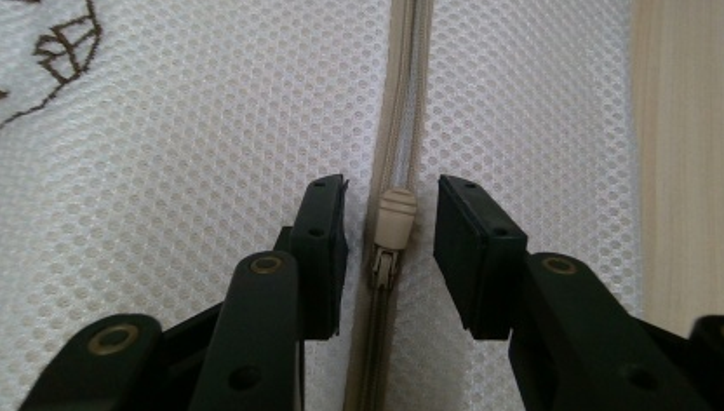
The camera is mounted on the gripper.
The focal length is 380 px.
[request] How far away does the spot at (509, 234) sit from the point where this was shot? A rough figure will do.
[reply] 69 mm
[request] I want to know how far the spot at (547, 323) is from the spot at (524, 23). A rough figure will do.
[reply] 124 mm
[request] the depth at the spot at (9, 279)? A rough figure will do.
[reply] 107 mm
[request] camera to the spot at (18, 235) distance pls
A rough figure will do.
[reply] 110 mm
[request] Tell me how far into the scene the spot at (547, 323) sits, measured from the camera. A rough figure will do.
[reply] 55 mm
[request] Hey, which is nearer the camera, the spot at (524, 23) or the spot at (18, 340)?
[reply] the spot at (18, 340)
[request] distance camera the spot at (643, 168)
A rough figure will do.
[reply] 131 mm
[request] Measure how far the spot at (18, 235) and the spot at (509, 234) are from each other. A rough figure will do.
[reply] 133 mm
